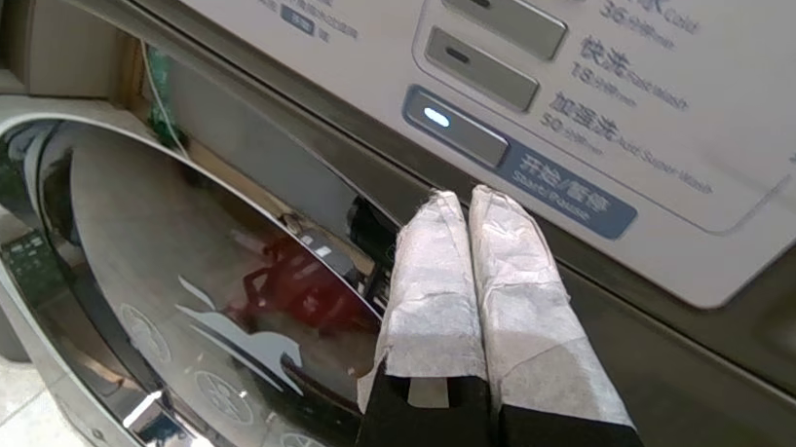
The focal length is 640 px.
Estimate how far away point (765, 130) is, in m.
0.132
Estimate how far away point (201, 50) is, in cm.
21.0
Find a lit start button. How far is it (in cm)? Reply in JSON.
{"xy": [462, 125], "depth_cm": 17.2}
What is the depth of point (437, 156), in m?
0.186
